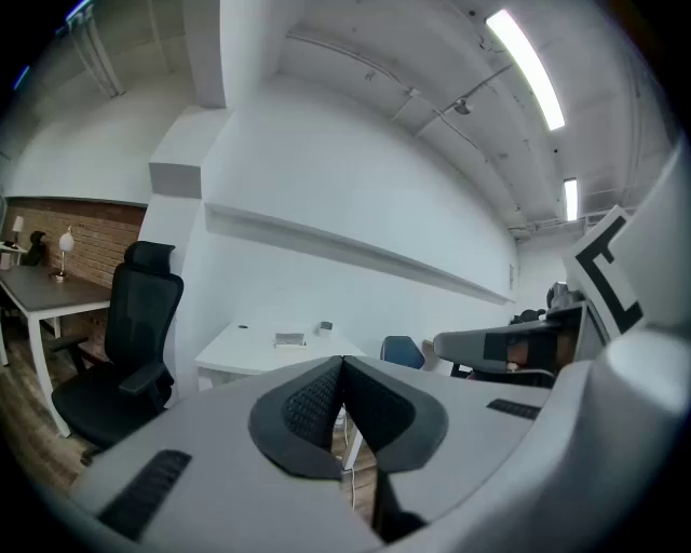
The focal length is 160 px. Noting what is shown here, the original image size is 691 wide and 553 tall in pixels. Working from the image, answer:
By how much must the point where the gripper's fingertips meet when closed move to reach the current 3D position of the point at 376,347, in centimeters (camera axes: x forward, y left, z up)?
(117.5, -26.6, -53.4)

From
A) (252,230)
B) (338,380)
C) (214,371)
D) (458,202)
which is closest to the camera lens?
(338,380)

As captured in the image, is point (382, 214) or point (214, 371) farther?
point (382, 214)

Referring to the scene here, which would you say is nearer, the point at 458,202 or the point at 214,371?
the point at 214,371

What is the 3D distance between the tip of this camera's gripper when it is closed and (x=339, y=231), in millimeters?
956

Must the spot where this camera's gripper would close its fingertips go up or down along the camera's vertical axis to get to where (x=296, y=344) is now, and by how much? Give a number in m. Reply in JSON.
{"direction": "down", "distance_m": 0.278}

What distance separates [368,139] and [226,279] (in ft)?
4.97

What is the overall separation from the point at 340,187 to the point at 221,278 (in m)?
0.95

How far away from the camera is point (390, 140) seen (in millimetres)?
1227

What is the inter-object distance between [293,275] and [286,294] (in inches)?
4.95

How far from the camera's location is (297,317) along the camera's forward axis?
103.8cm

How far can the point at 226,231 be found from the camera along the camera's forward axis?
0.86 meters

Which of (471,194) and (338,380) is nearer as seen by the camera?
(338,380)

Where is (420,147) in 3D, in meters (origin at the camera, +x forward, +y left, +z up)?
(1.404, -0.841, 1.420)

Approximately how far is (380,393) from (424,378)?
0.078 feet

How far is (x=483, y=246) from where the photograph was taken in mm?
1864

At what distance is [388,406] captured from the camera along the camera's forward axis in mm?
64

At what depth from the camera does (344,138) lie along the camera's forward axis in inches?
40.87

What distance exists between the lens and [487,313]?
7.148 feet

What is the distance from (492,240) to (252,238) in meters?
3.21

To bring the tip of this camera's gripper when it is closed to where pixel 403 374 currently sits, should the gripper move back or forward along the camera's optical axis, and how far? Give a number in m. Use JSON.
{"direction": "back", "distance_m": 0.033}

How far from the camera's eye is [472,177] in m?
1.81

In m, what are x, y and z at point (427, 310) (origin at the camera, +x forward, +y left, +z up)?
(1.517, -0.840, -0.337)

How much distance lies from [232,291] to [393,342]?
1113mm

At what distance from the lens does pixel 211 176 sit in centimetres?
66.0

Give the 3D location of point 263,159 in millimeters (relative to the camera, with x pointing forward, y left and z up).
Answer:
(814, 488, 725)

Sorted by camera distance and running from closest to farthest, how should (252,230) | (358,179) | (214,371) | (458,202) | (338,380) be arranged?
(338,380)
(214,371)
(252,230)
(358,179)
(458,202)
